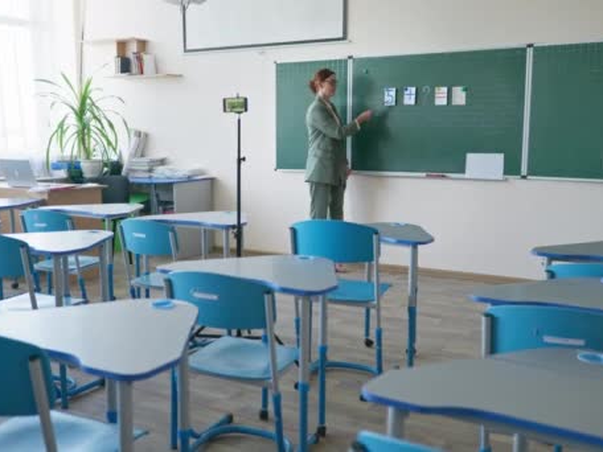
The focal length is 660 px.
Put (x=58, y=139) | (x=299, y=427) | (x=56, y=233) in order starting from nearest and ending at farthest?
(x=299, y=427) → (x=56, y=233) → (x=58, y=139)

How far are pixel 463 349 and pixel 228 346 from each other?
1.86m

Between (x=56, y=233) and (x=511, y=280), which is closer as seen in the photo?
(x=56, y=233)

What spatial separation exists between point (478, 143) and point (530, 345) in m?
3.82

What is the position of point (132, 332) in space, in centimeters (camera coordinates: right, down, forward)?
(-46, 29, 178)

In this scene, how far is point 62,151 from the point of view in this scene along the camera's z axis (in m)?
7.11

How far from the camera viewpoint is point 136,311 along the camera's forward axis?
6.57 feet

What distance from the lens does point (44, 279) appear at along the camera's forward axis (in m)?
5.36

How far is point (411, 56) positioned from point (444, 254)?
1.72 m

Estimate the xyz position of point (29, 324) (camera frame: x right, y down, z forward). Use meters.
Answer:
(-0.79, 0.29, 1.88)

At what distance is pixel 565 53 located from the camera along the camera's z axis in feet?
16.5

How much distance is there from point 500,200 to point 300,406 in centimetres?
348

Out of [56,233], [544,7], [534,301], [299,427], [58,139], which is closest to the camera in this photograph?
[534,301]

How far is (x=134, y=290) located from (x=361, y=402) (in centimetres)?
136

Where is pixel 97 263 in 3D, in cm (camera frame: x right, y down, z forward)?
(-130, 24, 414)

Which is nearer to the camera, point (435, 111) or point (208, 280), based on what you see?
point (208, 280)

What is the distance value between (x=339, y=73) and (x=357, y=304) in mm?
3246

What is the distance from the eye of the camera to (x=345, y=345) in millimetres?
3982

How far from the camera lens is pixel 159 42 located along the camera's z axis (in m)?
6.98

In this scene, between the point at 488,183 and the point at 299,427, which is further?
the point at 488,183

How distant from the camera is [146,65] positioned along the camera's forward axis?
6901mm

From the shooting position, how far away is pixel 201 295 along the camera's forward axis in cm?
225

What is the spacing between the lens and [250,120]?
6.52 m
